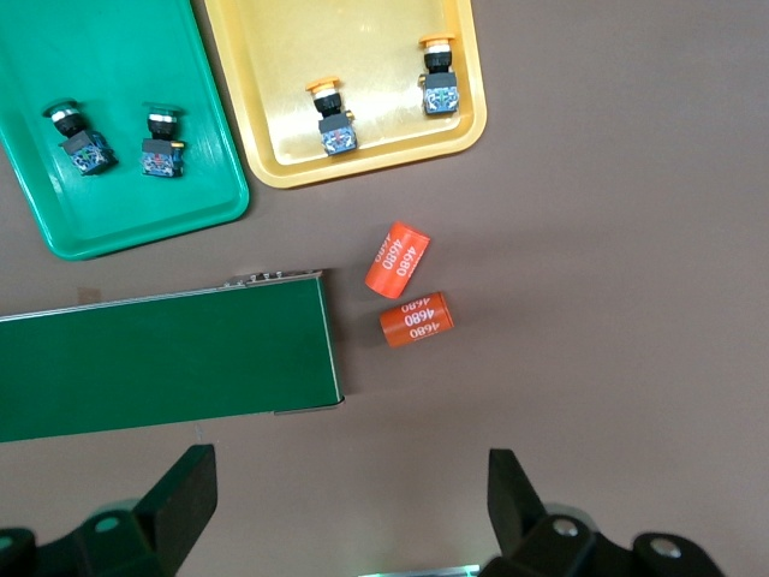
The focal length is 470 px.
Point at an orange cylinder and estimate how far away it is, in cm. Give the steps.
Location: (423, 317)
Endpoints: (383, 332), (447, 308)
Apparent size = √((447 − 383)² + (332 − 308)²) = 68 px
Actual size ≈ 8.1 cm
Distance = focal length × actual size ÷ apparent size = 470 × 8.1 ÷ 68 = 56.0 cm
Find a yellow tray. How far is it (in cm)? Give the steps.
Location: (276, 47)
Endpoints: (230, 96), (479, 58)
Apparent size = √((479 − 230)² + (96 − 58)²) = 252 px
Actual size ≈ 26.7 cm
Distance = focal length × actual size ÷ apparent size = 470 × 26.7 ÷ 252 = 49.8 cm
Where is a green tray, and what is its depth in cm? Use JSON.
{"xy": [113, 54], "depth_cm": 51.2}
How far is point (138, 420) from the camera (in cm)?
54.1
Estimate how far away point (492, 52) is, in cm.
50.3
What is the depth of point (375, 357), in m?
0.60
